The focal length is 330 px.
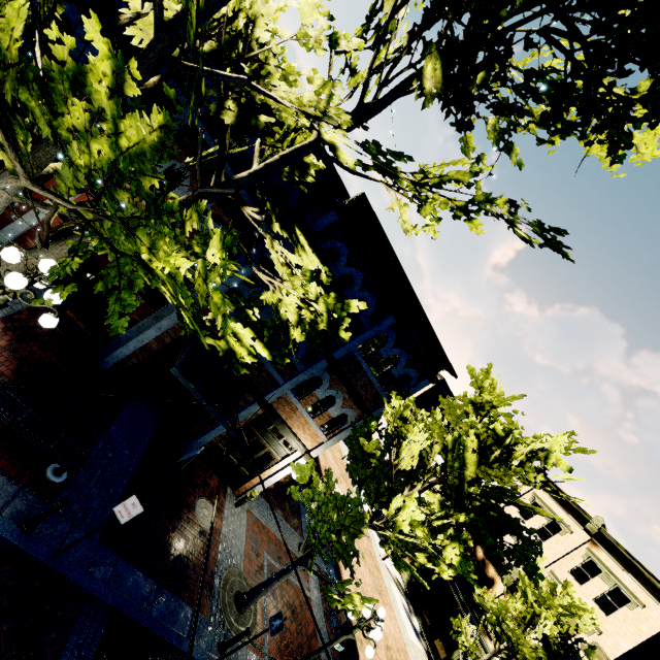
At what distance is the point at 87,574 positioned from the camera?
6551mm

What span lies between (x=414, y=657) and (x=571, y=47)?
28871 mm

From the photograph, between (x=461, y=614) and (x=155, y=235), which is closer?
(x=155, y=235)

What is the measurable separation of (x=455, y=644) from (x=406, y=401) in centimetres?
2511

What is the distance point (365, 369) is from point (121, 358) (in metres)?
8.03

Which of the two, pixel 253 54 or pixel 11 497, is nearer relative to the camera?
pixel 253 54

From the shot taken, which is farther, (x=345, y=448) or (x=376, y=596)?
(x=345, y=448)

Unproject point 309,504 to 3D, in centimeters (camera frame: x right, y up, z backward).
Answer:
(-56, -491, -927)

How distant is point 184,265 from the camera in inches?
152

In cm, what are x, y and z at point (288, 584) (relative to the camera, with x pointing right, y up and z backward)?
(-160, -976, -1266)

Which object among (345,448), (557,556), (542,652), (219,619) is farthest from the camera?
(345,448)

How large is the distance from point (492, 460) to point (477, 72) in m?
7.31

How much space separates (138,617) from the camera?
274 inches

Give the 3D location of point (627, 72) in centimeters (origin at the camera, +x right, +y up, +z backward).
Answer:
(354, 306, -393)

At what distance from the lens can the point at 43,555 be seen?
609cm

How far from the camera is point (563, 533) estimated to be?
80.1 ft

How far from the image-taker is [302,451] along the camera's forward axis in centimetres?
1267

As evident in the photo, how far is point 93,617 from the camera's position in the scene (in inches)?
251

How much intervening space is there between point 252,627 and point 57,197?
38.8 ft

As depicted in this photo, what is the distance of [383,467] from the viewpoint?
33.1 feet

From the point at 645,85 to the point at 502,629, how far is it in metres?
24.5

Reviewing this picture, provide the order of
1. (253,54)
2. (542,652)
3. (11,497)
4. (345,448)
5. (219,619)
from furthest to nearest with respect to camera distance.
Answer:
1. (345,448)
2. (542,652)
3. (219,619)
4. (11,497)
5. (253,54)

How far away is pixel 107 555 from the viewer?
7145 millimetres
